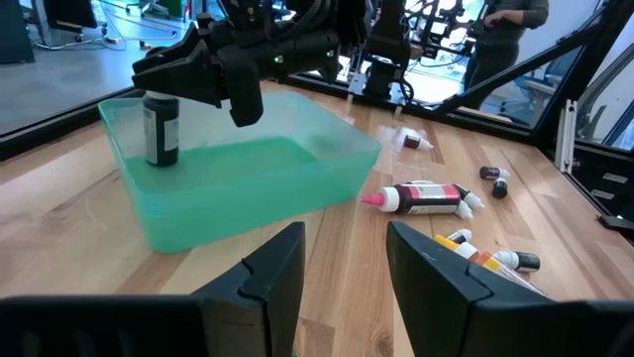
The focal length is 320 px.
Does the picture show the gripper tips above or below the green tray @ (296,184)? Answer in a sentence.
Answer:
The gripper tips appear below the green tray @ (296,184) in the picture.
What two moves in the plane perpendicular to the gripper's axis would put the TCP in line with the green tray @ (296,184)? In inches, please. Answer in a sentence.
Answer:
It's 1.3 inches to the left and 2.1 inches down.
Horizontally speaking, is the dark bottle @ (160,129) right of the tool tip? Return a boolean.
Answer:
false
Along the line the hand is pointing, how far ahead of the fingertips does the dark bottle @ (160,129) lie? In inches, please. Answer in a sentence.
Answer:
That'd be 9.6 inches.
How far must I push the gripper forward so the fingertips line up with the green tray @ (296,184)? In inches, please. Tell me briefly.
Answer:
Roughly 7.7 inches.
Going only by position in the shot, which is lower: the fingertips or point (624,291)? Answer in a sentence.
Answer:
In the shot, point (624,291) appears lower than the fingertips.
